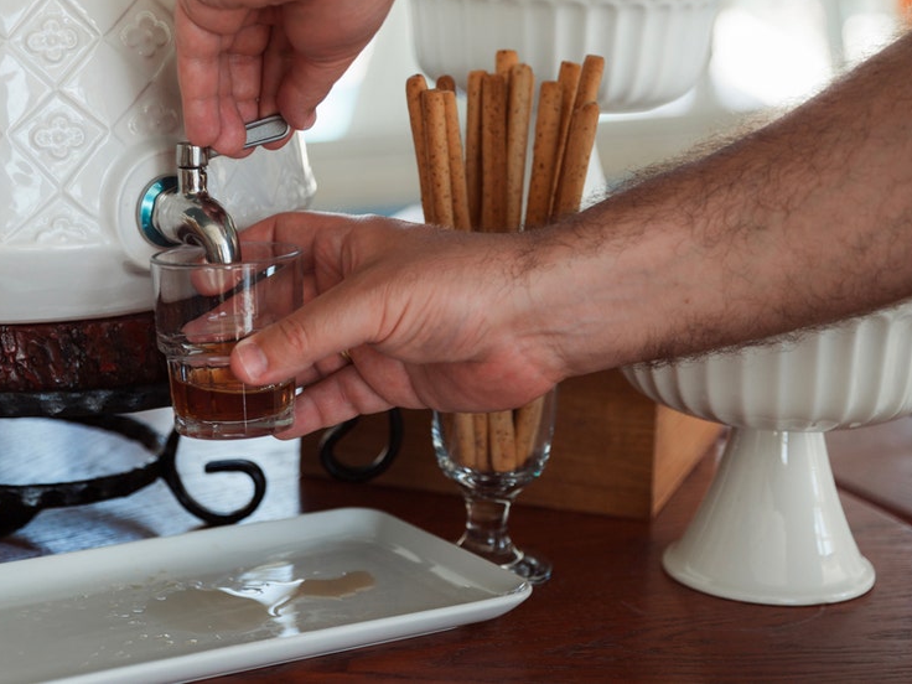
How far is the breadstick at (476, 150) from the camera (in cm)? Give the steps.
Endpoints: (478, 70), (473, 230)
Actual size ≈ 11.0 cm
Size in the image = √((478 - 473)² + (230 - 70)²) = 160 px
Focal length ≈ 1440 px
Depth = focal length · actual size / size in the image = 1440 · 11.0 / 160 = 99.0 cm
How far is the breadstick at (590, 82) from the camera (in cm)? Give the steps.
Endpoints: (592, 54), (580, 107)
Actual size ≈ 3.7 cm
Size in the image = √((592 - 580)² + (107 - 54)²) = 54 px
Depth = focal length · actual size / size in the image = 1440 · 3.7 / 54 = 98.7 cm
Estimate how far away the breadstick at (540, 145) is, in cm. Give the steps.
Endpoints: (553, 81), (536, 227)
Actual size ≈ 10.0 cm
Size in the image = √((553 - 536)² + (227 - 81)²) = 147 px
Depth = focal length · actual size / size in the image = 1440 · 10.0 / 147 = 98.0 cm
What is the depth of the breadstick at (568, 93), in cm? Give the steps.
Endpoints: (575, 62), (563, 117)
Actual size ≈ 3.8 cm
Size in the image = √((575 - 563)² + (117 - 62)²) = 56 px
Depth = focal length · actual size / size in the image = 1440 · 3.8 / 56 = 97.7 cm
